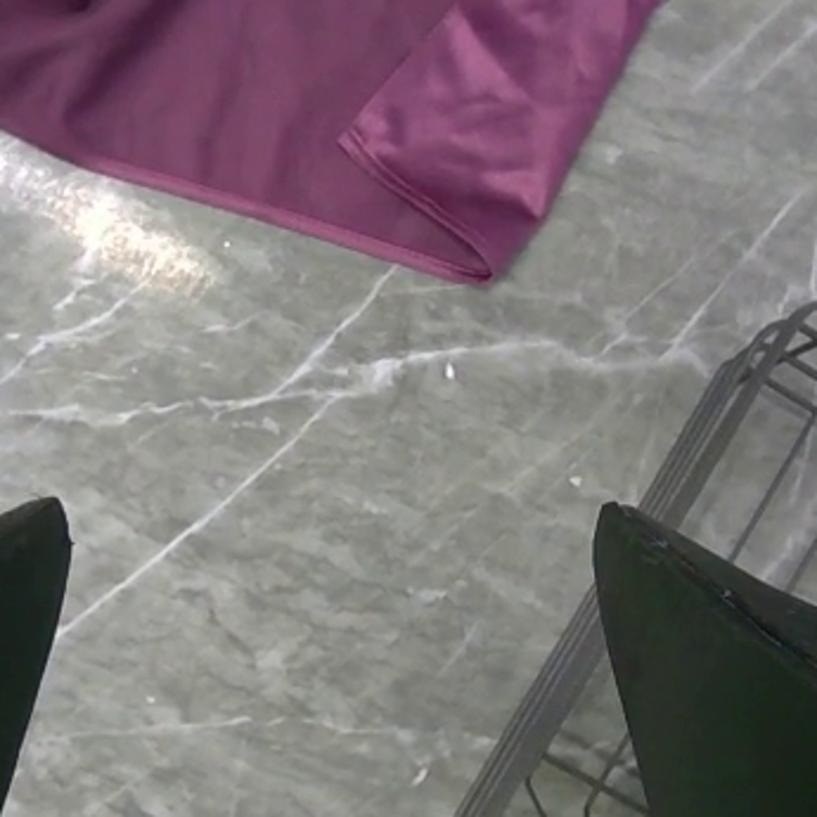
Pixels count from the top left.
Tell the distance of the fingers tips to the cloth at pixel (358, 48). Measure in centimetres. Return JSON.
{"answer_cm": 32.4}
